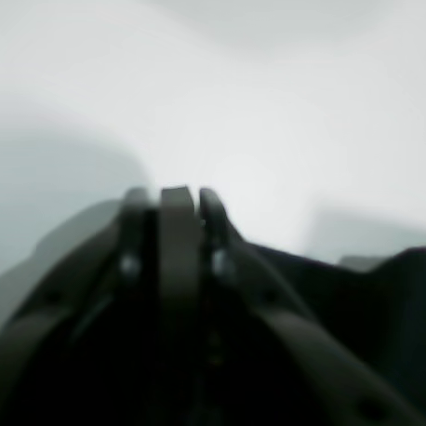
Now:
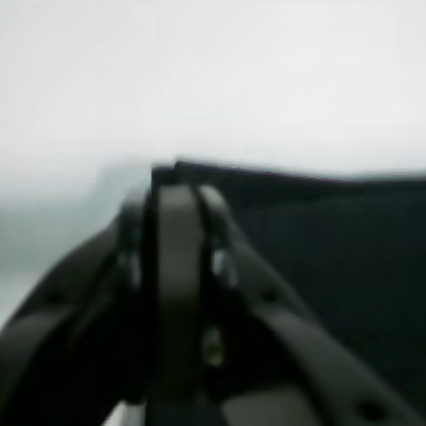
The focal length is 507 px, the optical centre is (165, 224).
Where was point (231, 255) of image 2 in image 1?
on the gripper
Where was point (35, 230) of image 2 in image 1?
out of view
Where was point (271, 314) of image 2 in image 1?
on the gripper
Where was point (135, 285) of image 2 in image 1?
on the gripper
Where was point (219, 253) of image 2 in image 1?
on the gripper
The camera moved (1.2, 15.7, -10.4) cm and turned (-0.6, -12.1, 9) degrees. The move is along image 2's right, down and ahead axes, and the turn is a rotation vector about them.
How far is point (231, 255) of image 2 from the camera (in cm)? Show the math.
In image 1: it moves with the camera, so can't triangulate
Estimated depth: about 9.7 cm
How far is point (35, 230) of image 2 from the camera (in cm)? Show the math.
In image 1: out of view, so can't triangulate
Estimated depth: about 22.0 cm
